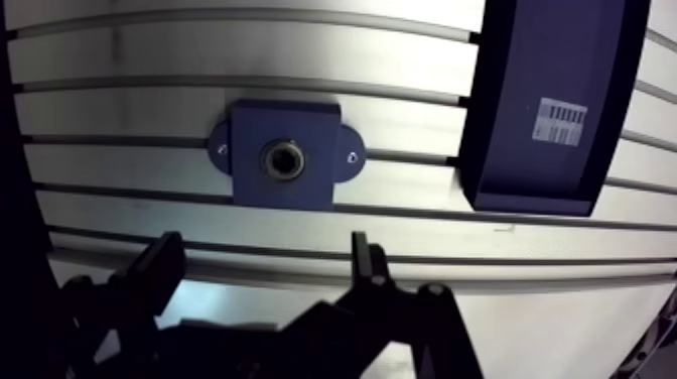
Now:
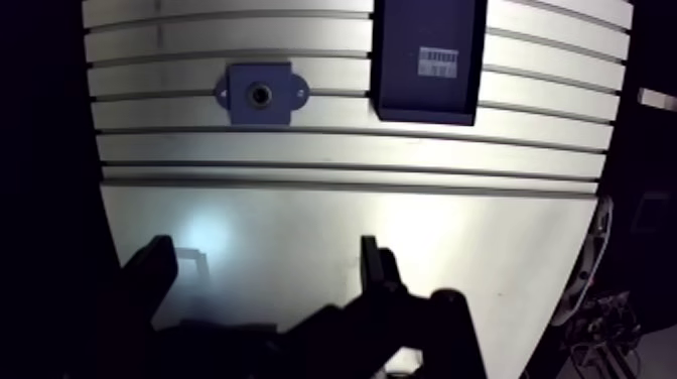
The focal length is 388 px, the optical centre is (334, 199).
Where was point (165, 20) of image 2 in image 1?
[125, 19]
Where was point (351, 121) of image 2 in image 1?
[422, 200]
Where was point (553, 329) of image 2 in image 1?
hidden
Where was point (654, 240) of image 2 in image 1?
hidden
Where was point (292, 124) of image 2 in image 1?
[334, 202]
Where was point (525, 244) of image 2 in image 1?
[595, 334]
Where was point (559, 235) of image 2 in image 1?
[631, 322]
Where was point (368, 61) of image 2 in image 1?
[462, 112]
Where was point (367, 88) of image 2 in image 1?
[454, 153]
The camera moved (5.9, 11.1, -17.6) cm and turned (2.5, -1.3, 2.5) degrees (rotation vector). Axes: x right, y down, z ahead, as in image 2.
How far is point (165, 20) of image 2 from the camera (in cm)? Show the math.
In image 1: (125, 19)
Lens distortion: too large to triangulate
Depth ≈ 42.5 cm
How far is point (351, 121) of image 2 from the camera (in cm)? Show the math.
In image 1: (422, 200)
Lens distortion: small
Corrected for the turn = (422, 200) rotated by (-2.5, 1.3, -2.5) degrees = (432, 213)
Parallax in y = 213 − 121 = 92 px
Pixels from centre = 213 − 199 = 14 px
Depth = (focal length × move down − pixels from centre × move ahead) / parallax = (388 × 11.1 − 14 × (-17.6)) / 92 = (4306.8 − (-246.4)) / 92 = 4553.2 / 92 = 49.5 cm
